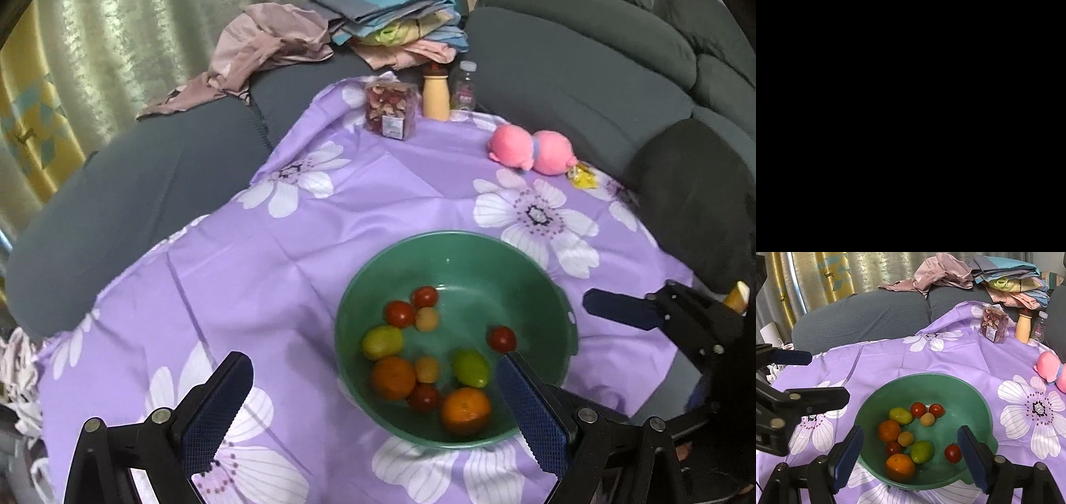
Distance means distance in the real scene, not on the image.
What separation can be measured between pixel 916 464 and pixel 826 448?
192mm

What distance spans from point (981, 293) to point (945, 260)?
0.206 m

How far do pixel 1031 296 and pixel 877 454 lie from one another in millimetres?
771

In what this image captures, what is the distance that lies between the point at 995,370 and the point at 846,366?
46.5cm

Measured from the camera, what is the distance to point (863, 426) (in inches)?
9.30

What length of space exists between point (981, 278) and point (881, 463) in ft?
2.275

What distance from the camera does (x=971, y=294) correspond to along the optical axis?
0.548m

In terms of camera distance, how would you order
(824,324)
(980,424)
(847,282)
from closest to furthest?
(980,424)
(824,324)
(847,282)

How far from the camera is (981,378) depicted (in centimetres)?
33.7

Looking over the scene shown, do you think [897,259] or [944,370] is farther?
[897,259]

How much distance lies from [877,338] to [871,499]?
61.5cm

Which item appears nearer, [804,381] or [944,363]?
[944,363]

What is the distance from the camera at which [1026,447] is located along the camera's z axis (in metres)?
0.208

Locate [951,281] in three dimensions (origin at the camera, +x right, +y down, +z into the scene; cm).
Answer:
(16.8, -41.0, 55.1)

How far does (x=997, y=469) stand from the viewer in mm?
62

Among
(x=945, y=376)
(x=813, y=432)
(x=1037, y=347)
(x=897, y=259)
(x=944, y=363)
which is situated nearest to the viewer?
(x=945, y=376)

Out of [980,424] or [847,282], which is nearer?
[980,424]

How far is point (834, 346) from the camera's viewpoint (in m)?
0.686

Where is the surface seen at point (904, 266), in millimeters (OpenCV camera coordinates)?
(-46, -740, 835)

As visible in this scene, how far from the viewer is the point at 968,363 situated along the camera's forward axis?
397 millimetres

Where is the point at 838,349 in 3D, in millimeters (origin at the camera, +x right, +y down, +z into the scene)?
(-322, -132, 638)

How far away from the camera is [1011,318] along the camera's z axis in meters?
0.548

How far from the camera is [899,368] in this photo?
1.383 feet
